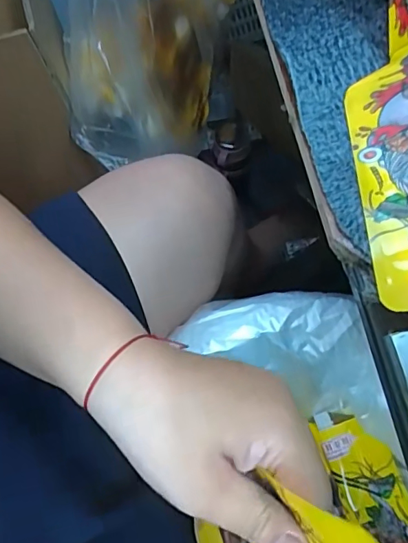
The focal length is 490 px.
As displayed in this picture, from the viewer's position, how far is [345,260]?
345mm

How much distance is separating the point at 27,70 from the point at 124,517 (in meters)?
0.524

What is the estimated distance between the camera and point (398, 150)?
34.2 cm

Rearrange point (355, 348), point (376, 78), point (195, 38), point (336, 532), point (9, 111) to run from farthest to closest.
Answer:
point (195, 38) → point (9, 111) → point (355, 348) → point (376, 78) → point (336, 532)

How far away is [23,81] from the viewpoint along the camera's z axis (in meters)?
0.613

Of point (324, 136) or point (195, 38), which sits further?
point (195, 38)

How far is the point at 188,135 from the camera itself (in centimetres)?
81.8

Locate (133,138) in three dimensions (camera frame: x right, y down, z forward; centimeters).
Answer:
(-11.8, -22.5, 80.4)

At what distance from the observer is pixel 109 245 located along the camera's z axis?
48.8 centimetres

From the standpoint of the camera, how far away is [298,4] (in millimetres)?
398

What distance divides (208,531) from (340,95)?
41.4cm

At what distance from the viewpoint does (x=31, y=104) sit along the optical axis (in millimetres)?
646

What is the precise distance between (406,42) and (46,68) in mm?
443

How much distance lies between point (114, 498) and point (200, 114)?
0.608 metres

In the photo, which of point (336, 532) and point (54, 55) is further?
point (54, 55)

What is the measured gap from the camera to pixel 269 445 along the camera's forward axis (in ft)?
0.750

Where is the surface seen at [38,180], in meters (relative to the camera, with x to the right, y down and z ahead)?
(-0.255, -0.141, 0.742)

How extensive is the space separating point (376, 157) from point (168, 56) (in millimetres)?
525

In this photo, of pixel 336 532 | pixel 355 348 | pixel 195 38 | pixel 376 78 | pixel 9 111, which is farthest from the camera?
pixel 195 38

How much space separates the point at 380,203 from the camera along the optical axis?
33.6cm

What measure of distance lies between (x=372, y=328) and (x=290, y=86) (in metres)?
0.195

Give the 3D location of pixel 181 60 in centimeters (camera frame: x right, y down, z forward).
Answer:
(-3.7, -34.1, 76.3)

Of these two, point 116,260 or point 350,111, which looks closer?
point 350,111
